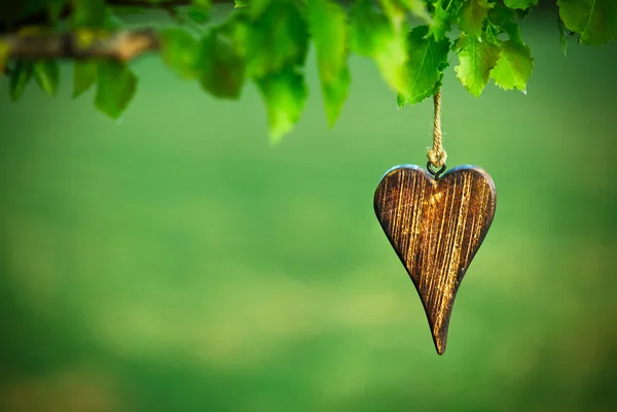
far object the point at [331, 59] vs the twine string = the twine string
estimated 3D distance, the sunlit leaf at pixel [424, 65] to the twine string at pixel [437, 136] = 8.5 centimeters
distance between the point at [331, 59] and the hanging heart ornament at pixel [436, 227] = 22.9 centimeters
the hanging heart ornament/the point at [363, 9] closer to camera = the point at [363, 9]
